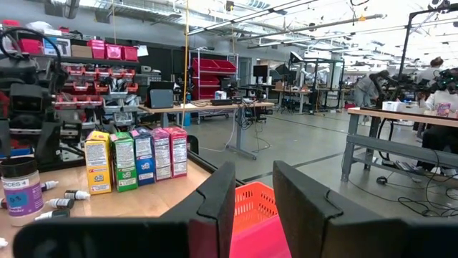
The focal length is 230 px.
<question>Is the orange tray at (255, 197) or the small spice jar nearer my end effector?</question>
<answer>orange tray</answer>
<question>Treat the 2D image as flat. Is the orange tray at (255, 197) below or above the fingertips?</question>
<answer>below</answer>
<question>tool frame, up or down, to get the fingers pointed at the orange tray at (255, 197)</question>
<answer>down</answer>
